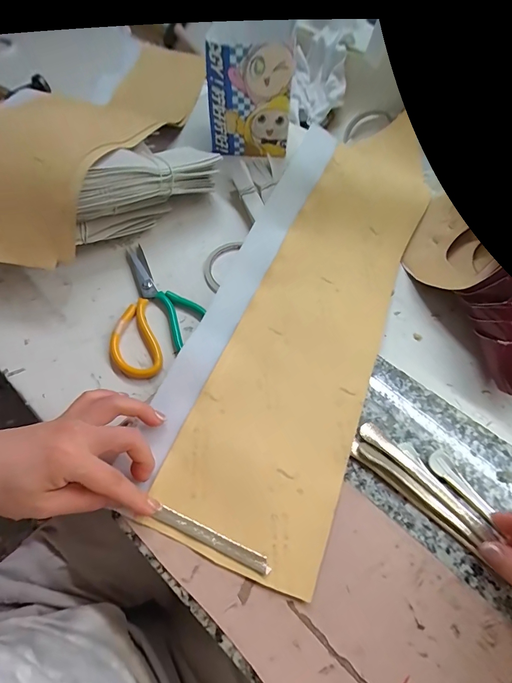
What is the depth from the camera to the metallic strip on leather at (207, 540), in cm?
28.2
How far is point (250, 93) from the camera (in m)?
0.524
